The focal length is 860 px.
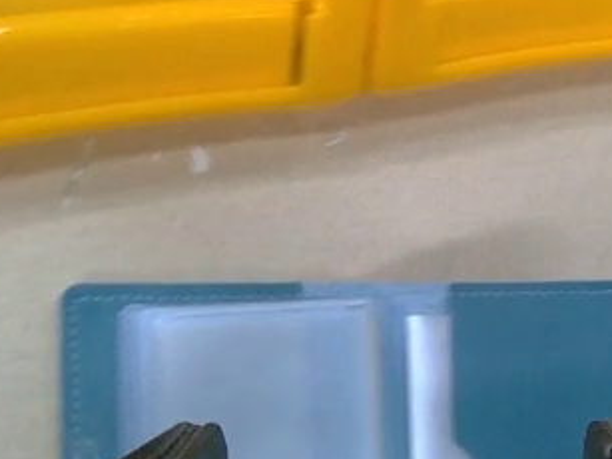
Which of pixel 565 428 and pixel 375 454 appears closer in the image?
pixel 565 428

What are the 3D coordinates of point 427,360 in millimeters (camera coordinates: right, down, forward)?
(32, 34, 219)

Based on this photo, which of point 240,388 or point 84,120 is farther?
point 240,388

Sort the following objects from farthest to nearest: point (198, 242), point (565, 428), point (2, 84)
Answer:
point (198, 242) → point (565, 428) → point (2, 84)

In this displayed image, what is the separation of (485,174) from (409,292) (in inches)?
1.69

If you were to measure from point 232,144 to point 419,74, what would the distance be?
0.054 m

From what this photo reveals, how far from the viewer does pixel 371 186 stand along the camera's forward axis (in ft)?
0.776

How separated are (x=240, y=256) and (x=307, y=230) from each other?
1.9 cm

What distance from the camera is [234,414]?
222 millimetres

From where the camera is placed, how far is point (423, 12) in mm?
192

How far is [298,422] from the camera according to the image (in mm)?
225

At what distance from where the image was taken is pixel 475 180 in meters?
0.243

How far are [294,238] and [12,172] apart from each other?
0.226ft

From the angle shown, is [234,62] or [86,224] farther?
[86,224]

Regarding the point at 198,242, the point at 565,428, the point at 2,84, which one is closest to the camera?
the point at 2,84

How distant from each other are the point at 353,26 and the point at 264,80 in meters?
0.023

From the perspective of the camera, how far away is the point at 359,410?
0.228 metres

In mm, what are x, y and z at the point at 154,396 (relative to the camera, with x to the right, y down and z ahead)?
(-37, 42, 218)

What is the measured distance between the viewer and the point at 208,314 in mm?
223

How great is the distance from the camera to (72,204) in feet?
0.723

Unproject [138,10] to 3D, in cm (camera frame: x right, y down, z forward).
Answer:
(-3.3, -4.3, 18.3)

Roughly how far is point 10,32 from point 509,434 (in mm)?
142

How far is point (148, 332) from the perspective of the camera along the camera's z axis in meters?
0.220
